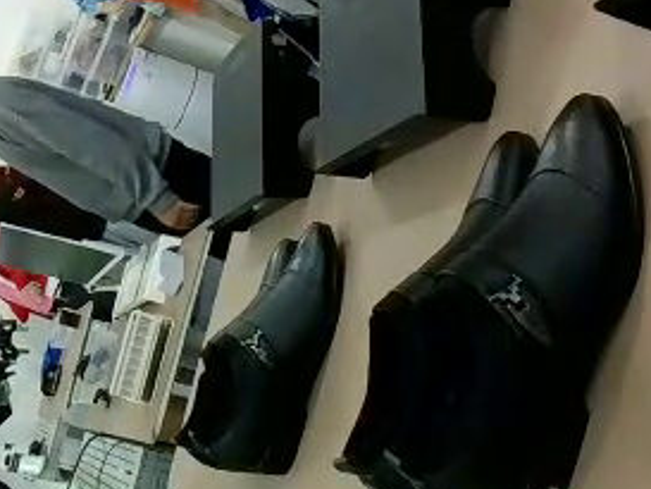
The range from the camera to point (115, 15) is 448.8 centimetres.
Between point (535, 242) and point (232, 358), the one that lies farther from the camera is point (232, 358).
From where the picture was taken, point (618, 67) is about 56.8 centimetres away.
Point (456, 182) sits 73.6 centimetres from the camera.
